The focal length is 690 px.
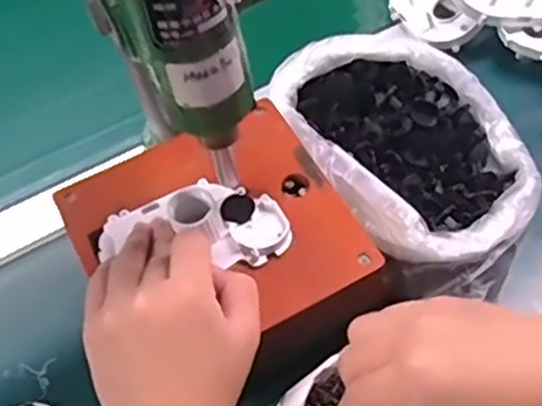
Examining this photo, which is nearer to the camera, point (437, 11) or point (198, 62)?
point (198, 62)

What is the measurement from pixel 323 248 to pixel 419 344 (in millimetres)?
116

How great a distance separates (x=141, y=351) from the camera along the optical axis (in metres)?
0.329

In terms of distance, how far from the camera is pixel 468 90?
0.506m

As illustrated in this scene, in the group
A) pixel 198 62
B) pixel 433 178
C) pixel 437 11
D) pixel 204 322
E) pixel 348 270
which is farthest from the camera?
pixel 437 11

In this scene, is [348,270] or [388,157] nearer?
[348,270]

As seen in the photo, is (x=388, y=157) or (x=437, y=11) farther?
(x=437, y=11)

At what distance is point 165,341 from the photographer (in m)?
0.329

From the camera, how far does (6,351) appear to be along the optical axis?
1.532ft

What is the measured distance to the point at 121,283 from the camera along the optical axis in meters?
0.359

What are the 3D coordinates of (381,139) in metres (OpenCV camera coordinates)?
(0.081, -0.046, 0.494)

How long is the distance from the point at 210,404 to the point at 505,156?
0.284m

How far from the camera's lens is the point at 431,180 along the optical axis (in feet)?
1.579

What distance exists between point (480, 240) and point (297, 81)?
176mm

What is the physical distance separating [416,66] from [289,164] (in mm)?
148

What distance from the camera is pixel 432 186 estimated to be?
1.578ft

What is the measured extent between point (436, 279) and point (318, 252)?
0.262 ft

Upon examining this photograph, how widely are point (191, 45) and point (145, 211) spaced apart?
160 mm

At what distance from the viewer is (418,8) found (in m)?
0.573

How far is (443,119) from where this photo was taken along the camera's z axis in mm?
509

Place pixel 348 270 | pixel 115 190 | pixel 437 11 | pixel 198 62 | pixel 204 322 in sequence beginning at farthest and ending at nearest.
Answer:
pixel 437 11 → pixel 115 190 → pixel 348 270 → pixel 204 322 → pixel 198 62

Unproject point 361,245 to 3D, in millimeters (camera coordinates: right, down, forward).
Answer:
(53, 25, 397)

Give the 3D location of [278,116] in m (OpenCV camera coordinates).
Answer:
(0.006, -0.056, 0.456)
